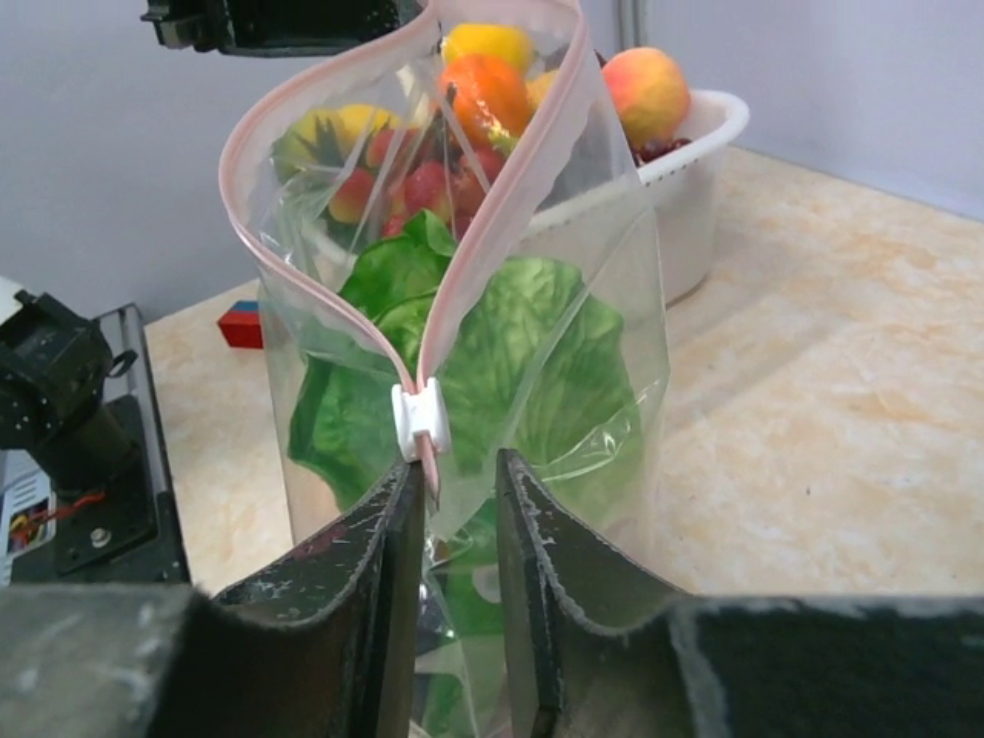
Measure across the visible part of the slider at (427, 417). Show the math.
True size ≈ 1.1 cm
Opposite edges: (395, 424), (446, 414)
Size in pixels = √((446 − 395)² + (424 − 414)²) = 52 px
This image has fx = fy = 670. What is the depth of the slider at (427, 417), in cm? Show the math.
Depth = focal length × true size / size in pixels = 670 × 1.1 / 52 = 14.2 cm
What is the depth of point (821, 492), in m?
0.399
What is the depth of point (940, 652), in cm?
3.2
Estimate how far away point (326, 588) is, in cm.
7.6
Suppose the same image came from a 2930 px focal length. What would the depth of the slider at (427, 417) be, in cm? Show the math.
Depth = focal length × true size / size in pixels = 2930 × 1.1 / 52 = 62.0 cm
